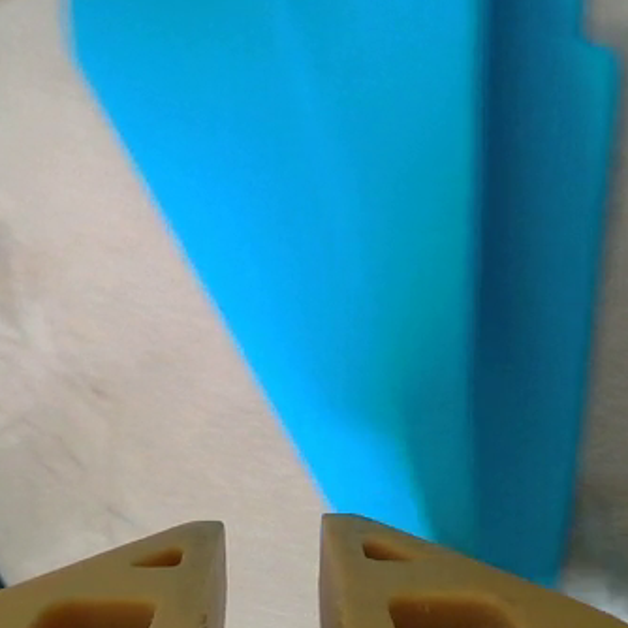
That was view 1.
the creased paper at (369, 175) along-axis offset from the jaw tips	26 millimeters
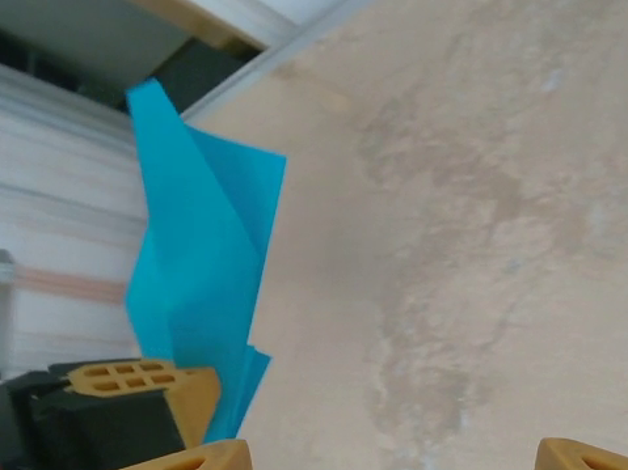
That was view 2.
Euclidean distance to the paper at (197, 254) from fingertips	174 millimeters
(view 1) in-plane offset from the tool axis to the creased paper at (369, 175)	12 millimeters to the right, 41 millimeters up
